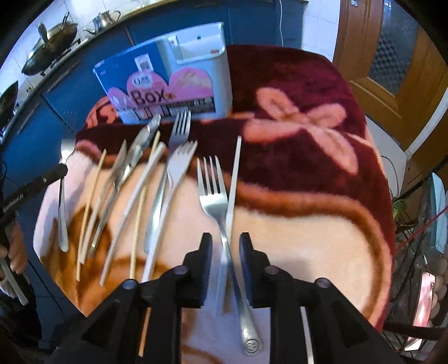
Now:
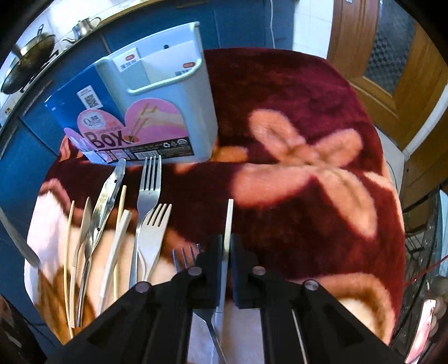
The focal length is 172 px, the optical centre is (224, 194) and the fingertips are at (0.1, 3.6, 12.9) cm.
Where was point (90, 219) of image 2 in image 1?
[124, 157]
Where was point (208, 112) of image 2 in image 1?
[227, 84]
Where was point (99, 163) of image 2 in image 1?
[131, 123]
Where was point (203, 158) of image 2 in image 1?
[222, 115]
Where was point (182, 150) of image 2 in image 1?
[207, 107]
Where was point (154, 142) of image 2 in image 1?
[187, 100]
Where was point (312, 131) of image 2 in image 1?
[304, 103]
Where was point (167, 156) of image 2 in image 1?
[195, 112]
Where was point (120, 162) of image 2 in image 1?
[155, 117]
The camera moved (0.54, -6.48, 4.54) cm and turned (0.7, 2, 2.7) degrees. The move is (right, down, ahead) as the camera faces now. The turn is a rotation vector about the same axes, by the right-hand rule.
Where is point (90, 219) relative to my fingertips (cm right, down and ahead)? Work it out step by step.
Same point in image 1: (124, 157)
Lens distortion: too large to triangulate
Estimated depth: about 13.8 cm
Right of the camera: about -14.0 cm
Down from the camera: about 2.6 cm
Offset = (right, down, depth) - fingertips = (-14.0, 2.6, 13.8) - (0.1, 3.6, 12.9) = (-14.1, -1.0, 0.9) cm
Between the fingers? no
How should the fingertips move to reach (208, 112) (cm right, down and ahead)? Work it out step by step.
Same point in image 1: (227, 84)
Lens distortion: too large to triangulate
Estimated depth: about 14.5 cm
Right of the camera: about -1.5 cm
Down from the camera: about -7.5 cm
Offset = (right, down, depth) - fingertips = (-1.5, -7.5, 14.5) - (0.1, 3.6, 12.9) = (-1.6, -11.1, 1.6) cm
Between the fingers? no
